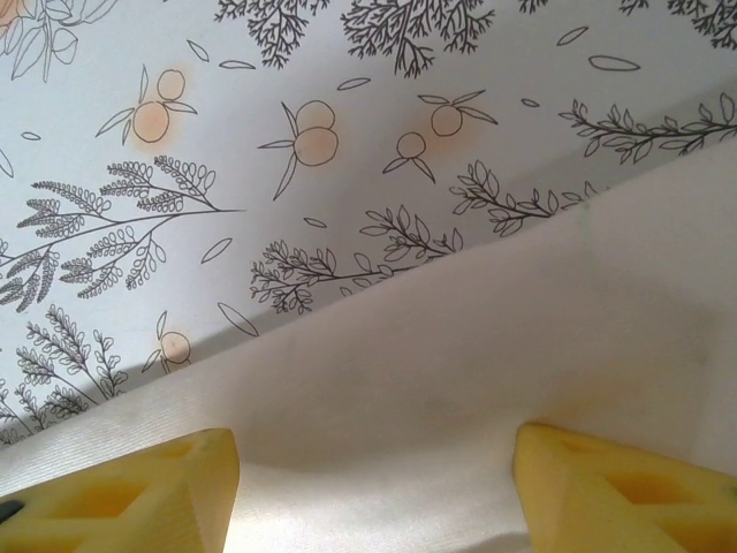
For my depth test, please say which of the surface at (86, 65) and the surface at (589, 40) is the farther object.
the surface at (86, 65)
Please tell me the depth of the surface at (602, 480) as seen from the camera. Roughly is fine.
67 millimetres
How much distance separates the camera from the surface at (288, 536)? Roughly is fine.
113 millimetres
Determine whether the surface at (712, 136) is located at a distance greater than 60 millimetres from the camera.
yes
